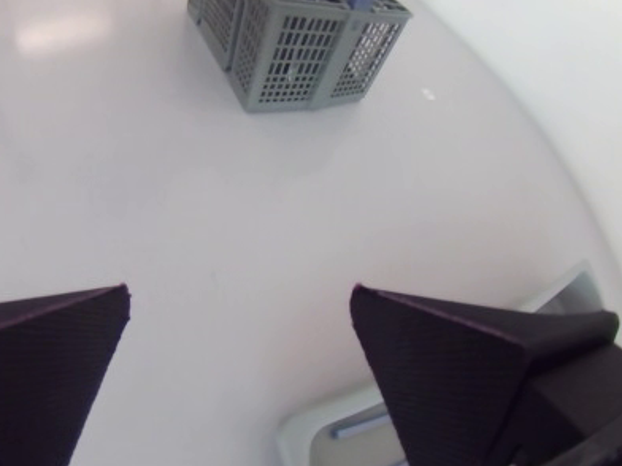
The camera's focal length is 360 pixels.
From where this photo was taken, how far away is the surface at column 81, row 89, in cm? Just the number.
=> 26.3
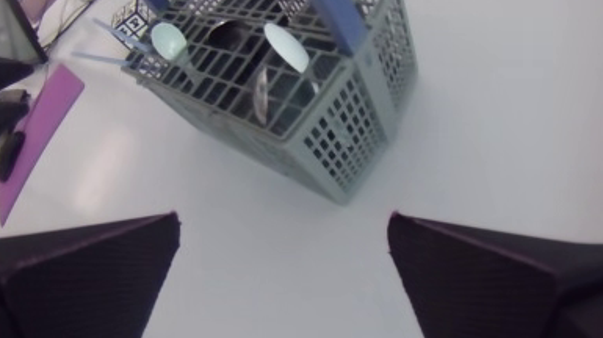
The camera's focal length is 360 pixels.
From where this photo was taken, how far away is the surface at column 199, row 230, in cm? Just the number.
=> 33.2
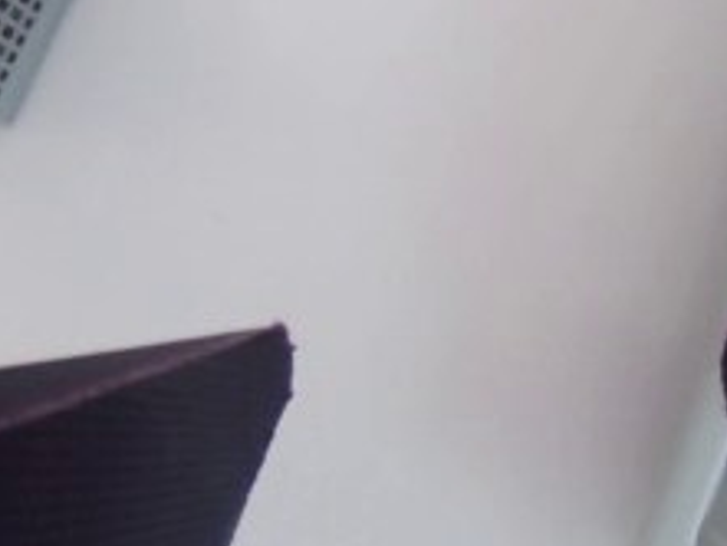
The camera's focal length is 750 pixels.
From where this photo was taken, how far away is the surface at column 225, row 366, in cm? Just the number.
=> 9.0
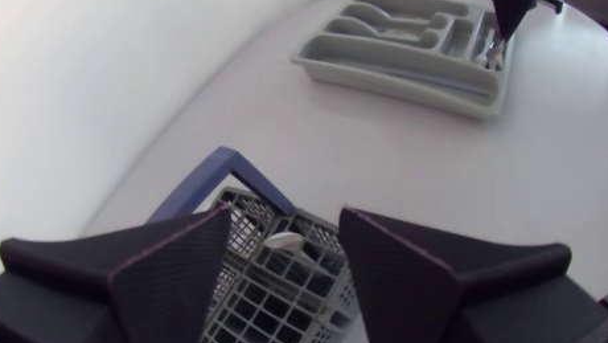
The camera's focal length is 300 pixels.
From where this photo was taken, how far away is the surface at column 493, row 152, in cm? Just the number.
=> 33.2
